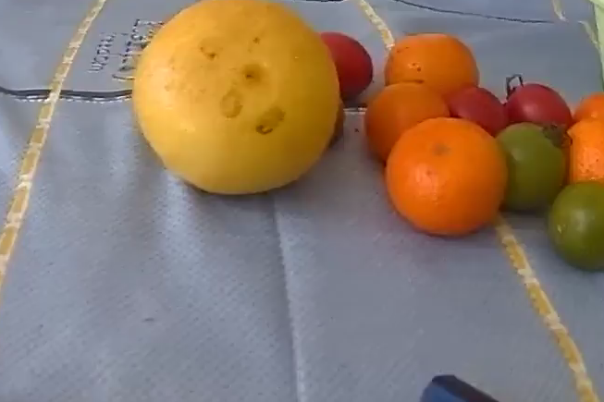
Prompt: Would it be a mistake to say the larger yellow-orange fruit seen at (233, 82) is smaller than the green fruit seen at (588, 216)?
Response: yes

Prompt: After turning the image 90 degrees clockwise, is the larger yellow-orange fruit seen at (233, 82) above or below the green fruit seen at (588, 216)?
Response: above

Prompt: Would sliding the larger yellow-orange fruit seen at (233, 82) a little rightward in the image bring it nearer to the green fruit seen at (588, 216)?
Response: yes

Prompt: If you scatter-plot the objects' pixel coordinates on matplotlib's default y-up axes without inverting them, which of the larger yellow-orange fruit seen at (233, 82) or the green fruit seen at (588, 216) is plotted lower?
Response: the larger yellow-orange fruit

